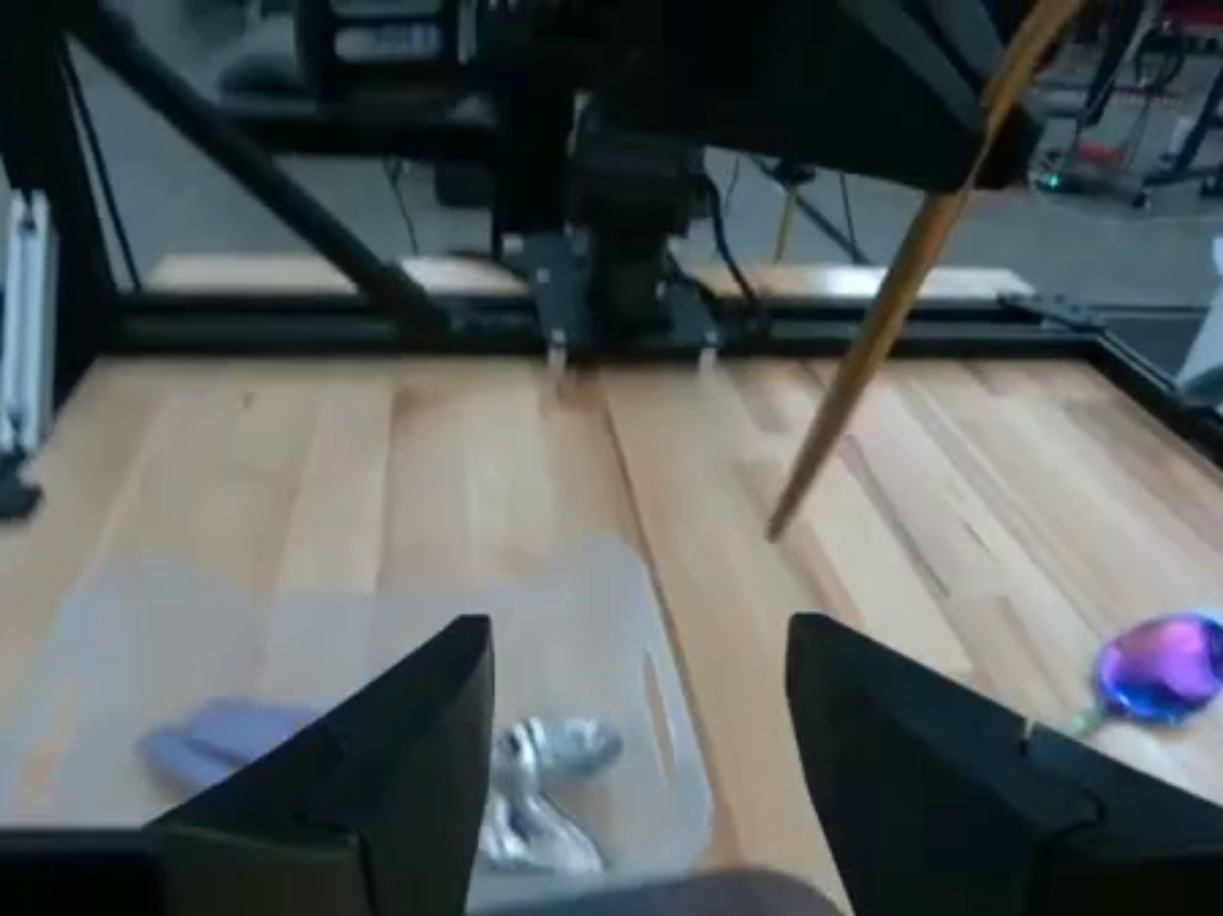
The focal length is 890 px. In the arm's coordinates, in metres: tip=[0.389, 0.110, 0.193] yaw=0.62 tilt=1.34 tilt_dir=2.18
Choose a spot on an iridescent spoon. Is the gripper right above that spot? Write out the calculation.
Iridescent spoon: at (1164, 664)
Going straight down, the gripper lands: below the picture
Offset right in the picture ≈ 0.254 m
Offset up in the picture ≈ 0.191 m
Picture right, in the arm's axes = (cos(yaw), sin(yaw)) = (cos(0.62), sin(0.62)) = (0.814, 0.581)
Picture up, in the arm's axes = (-sin(yaw), cos(yaw)) = (-0.581, 0.814)
Move = offset right · picture right + offset up · picture up = 0.254 · (0.814, 0.581) + 0.191 · (-0.581, 0.814) = (0.096, 0.303) m
New position = tip + move = (0.389, 0.110) + (0.096, 0.303) = (0.485, 0.413) m
Distance to move = √(0.096² + 0.303²) = 0.318 m
Lined up (within 0.02 m)? 0.318 ≥ 0.02, so no
